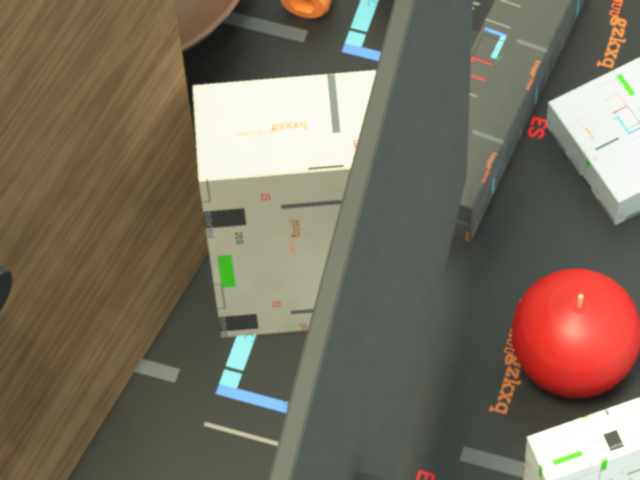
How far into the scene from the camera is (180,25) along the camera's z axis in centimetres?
152.0

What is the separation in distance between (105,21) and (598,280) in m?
0.342

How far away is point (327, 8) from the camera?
1.515 m

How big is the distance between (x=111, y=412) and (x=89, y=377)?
6.2 cm

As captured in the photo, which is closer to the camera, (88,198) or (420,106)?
(420,106)

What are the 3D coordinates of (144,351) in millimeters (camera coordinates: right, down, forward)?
(-97, 62, 1418)

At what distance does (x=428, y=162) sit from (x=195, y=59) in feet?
1.296

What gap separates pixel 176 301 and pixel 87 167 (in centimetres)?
22.6

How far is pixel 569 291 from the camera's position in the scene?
1362 mm

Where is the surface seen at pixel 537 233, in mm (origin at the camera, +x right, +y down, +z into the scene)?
(123, -4, 1453)

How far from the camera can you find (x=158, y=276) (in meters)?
1.386

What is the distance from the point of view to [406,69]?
3.288 feet

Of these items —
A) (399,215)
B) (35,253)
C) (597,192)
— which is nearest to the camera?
(399,215)

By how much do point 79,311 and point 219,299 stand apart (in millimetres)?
115

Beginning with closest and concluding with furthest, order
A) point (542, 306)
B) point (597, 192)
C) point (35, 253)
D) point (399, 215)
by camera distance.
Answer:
point (399, 215) → point (35, 253) → point (542, 306) → point (597, 192)

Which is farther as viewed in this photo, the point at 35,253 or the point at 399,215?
the point at 35,253

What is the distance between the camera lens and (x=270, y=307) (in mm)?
1399

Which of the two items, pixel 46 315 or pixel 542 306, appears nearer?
pixel 46 315

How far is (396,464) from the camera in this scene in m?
1.264

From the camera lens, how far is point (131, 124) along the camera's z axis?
1.251 meters

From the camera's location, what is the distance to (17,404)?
1266mm

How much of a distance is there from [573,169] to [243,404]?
0.238m

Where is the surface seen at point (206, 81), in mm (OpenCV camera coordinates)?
(-67, -93, 1510)
